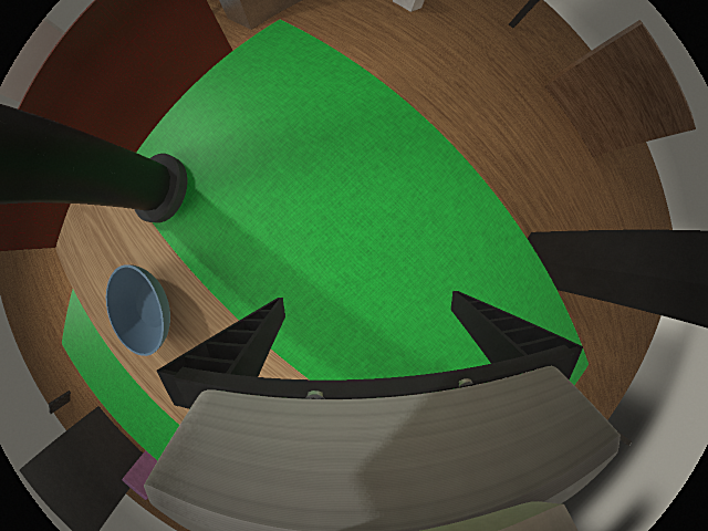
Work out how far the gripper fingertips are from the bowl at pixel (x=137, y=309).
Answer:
34.1 centimeters.
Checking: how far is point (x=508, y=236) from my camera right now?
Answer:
28.2 centimeters.
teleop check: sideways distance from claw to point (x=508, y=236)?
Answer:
Right 19.9 centimeters.
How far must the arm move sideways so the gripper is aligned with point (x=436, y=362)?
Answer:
Right 10.0 centimeters.
